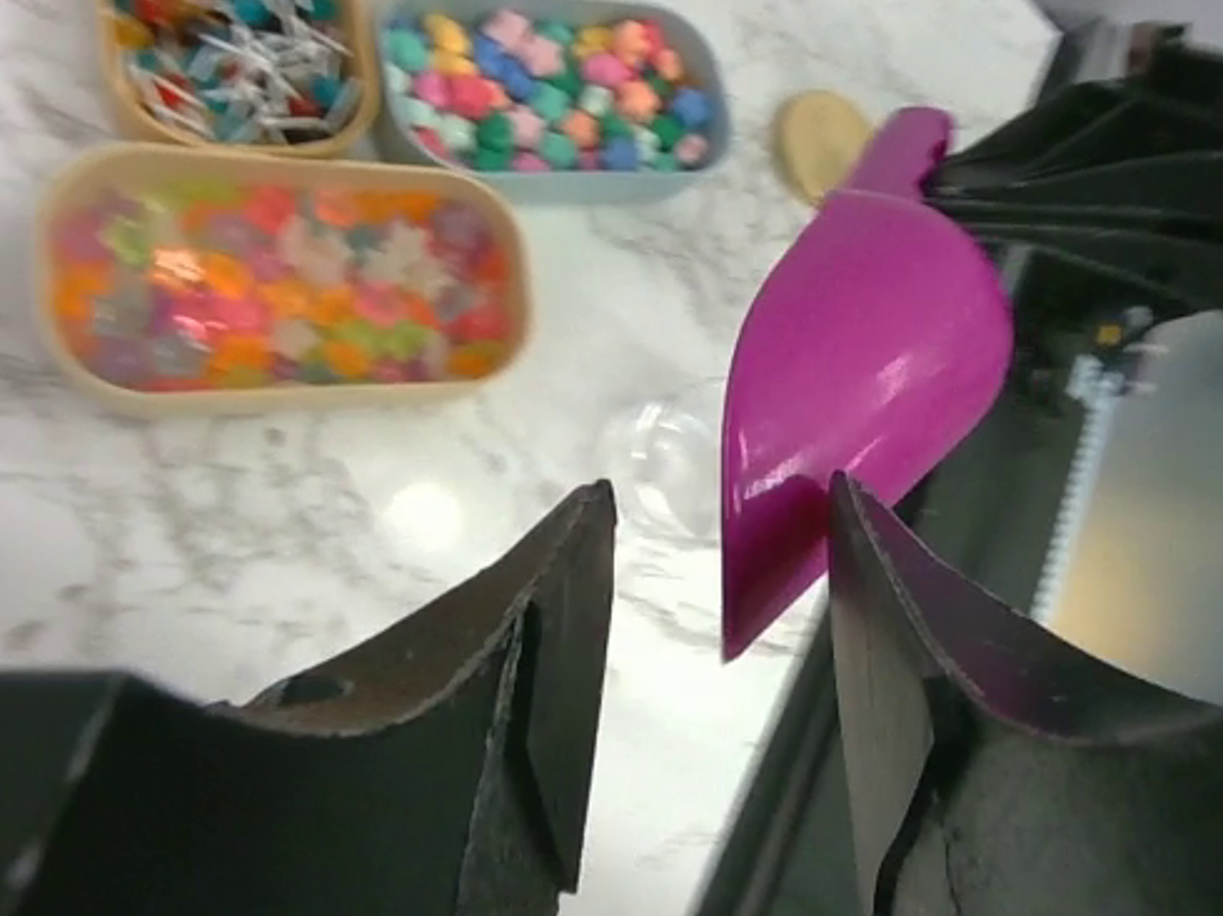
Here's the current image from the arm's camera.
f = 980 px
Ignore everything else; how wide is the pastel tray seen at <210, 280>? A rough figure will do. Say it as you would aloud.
one hundred six millimetres
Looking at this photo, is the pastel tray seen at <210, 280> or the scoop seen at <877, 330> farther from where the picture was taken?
the pastel tray
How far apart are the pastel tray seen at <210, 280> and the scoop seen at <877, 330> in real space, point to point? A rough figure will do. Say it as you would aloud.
three hundred twenty-five millimetres
